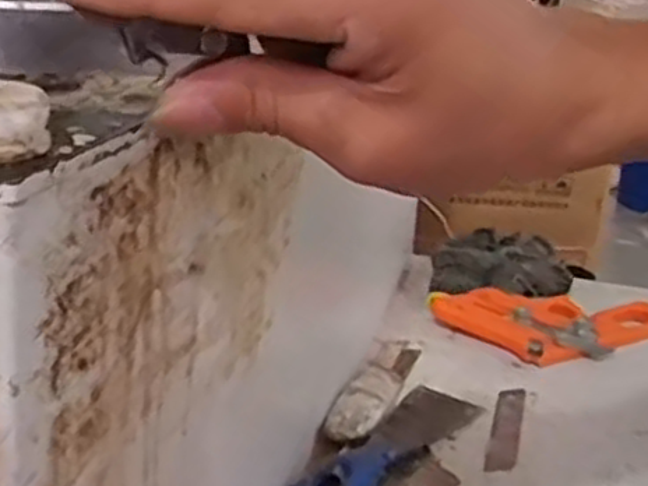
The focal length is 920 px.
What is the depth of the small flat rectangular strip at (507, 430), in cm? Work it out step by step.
Endpoints: (511, 389), (498, 472)
Real span ≈ 5.2 cm
Span in the image = √((511 - 498)² + (472 - 389)²) = 84 px
Distance from the camera = focal length · real span / span in the image = 920 · 5.2 / 84 = 57.0 cm
